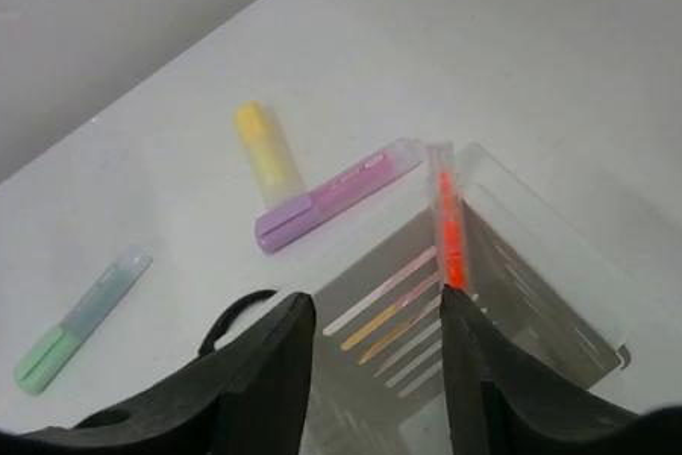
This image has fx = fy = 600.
### Robot, how far forward along the gripper's axis is the green highlighter at (64, 338) from your fingertips? I need it in millimetres. Number only.
117

### Side of the green highlighter at (64, 338) with respect to the end effector: left or right?
left

